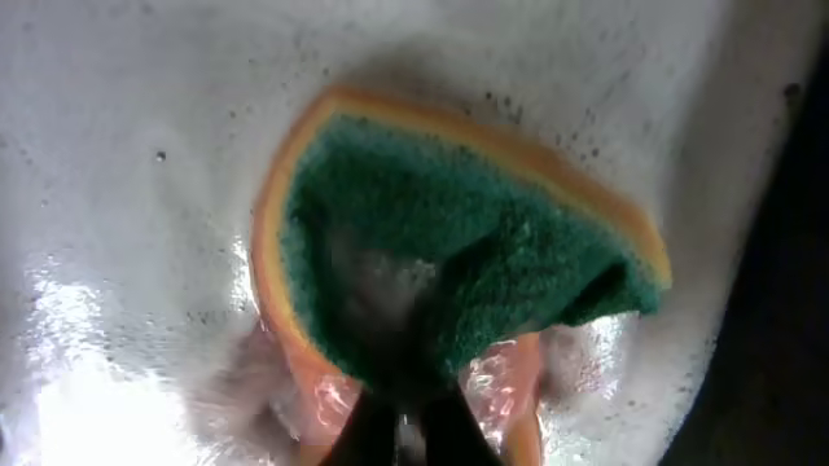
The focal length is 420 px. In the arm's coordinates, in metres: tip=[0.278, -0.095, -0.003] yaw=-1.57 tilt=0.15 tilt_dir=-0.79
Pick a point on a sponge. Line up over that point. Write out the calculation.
Sponge: at (455, 259)
Going straight down, the gripper lands at: (414, 381)
Error right in the image: about 0.007 m
Error up in the image: about 0.031 m
Image right, in the arm's axes = (cos(yaw), sin(yaw)) = (cos(-1.57), sin(-1.57)) = (0.001, -1.000)
Image up, in the arm's axes = (-sin(yaw), cos(yaw)) = (1.000, 0.001)
Move = error right * image right + error up * image up = 0.007 * (0.001, -1.000) + 0.031 * (1.000, 0.001) = (0.031, -0.007) m
New position = tip + move = (0.278, -0.095) + (0.031, -0.007) = (0.309, -0.102) m
Distance to move = sqrt(0.031^2 + (-0.007)^2) = 0.032 m
Already lined up (within 0.02 m)? 0.032 >= 0.02, so no
